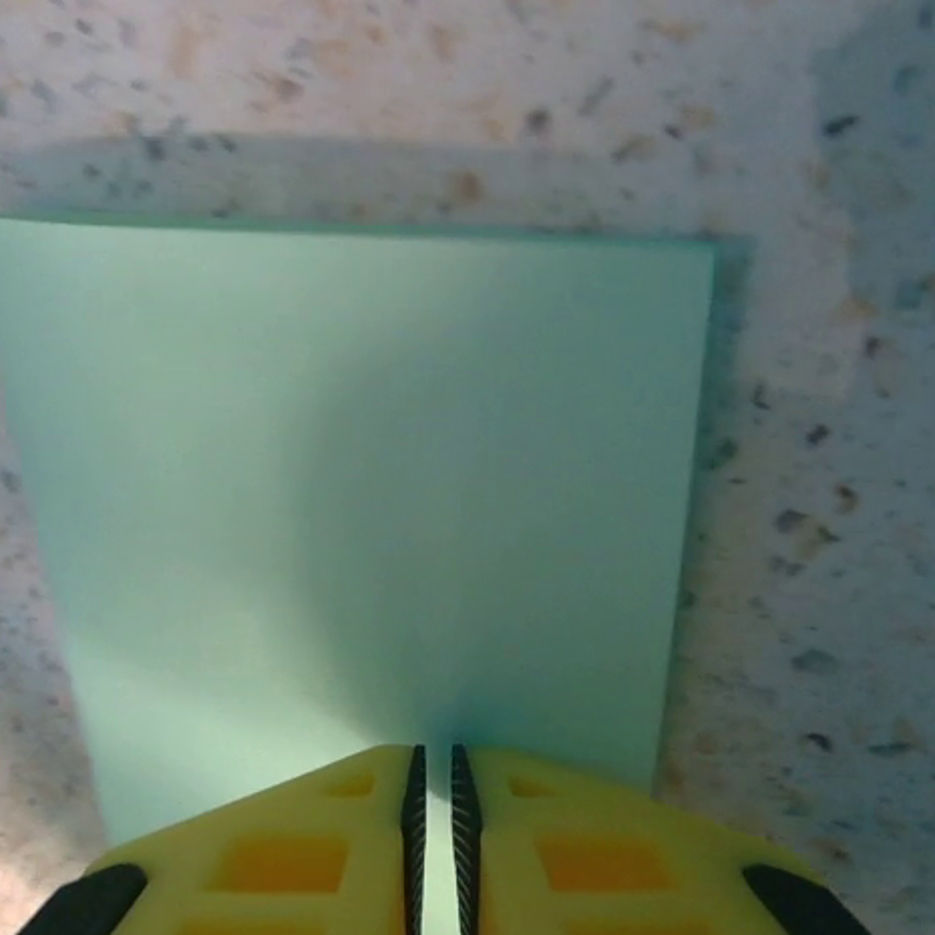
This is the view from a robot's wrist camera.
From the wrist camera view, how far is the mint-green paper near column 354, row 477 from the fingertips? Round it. Right now, the mint-green paper near column 354, row 477 is 4 cm from the gripper tips.
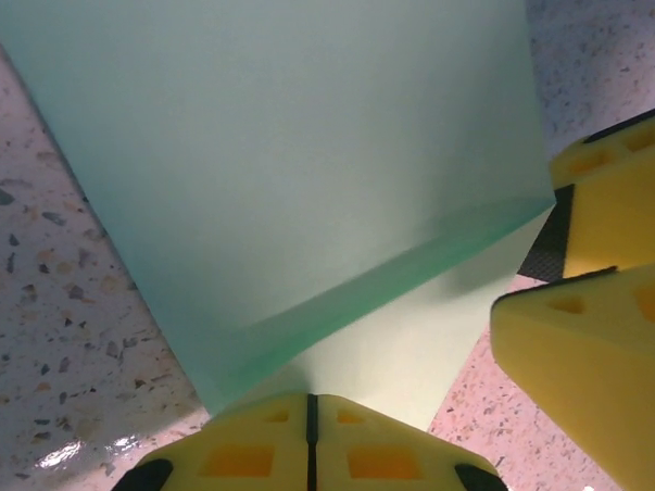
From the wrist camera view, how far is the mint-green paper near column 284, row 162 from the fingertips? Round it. Right now, the mint-green paper near column 284, row 162 is 6 cm from the gripper tips.
